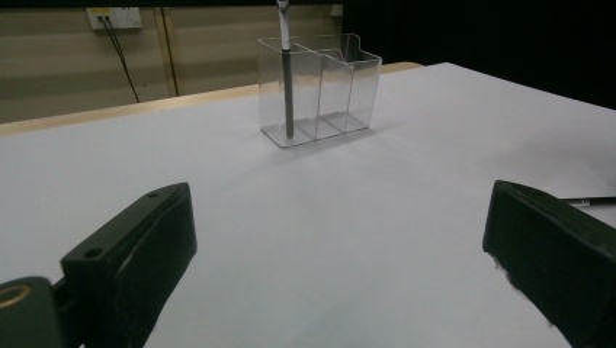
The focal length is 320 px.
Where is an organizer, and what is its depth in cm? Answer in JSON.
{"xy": [334, 68], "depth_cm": 31.6}
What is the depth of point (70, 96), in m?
1.179
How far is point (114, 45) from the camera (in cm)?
118.8
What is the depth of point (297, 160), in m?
0.320
